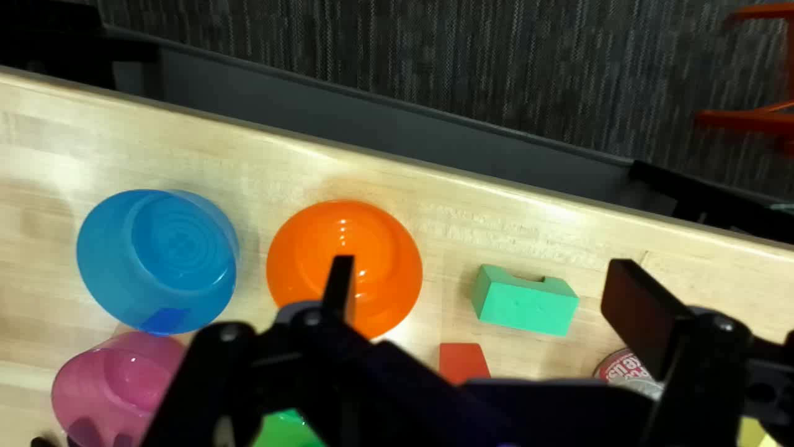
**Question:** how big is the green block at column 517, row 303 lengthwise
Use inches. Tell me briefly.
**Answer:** Best guess, 3.2 inches.

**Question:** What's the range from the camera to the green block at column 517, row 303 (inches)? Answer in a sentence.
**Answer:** It's roughly 14.4 inches from the lens.

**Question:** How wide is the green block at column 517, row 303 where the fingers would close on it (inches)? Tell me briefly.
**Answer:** Best guess: 1.6 inches.

